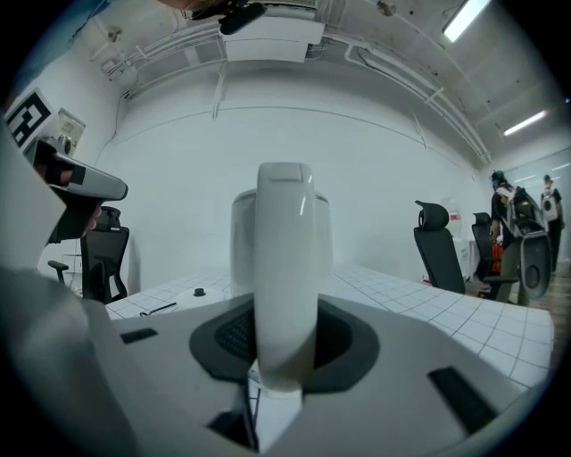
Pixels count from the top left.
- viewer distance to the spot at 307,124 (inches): 38.7
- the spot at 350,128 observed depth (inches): 40.2
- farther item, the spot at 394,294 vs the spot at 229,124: spot at 229,124
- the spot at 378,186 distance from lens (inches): 39.5
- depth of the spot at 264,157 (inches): 36.6
